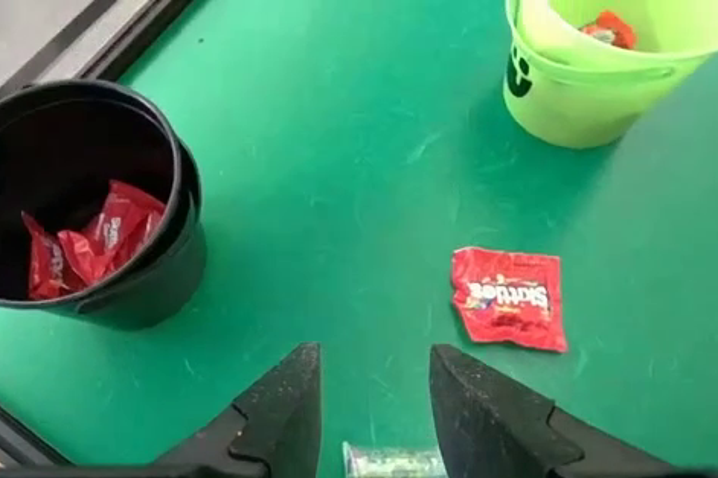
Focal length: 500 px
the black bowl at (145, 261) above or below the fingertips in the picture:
above
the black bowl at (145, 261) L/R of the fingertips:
left
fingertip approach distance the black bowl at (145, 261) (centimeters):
15.9
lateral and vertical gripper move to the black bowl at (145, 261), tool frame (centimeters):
left by 11.2; down by 2.7
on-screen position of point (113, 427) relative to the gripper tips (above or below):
below
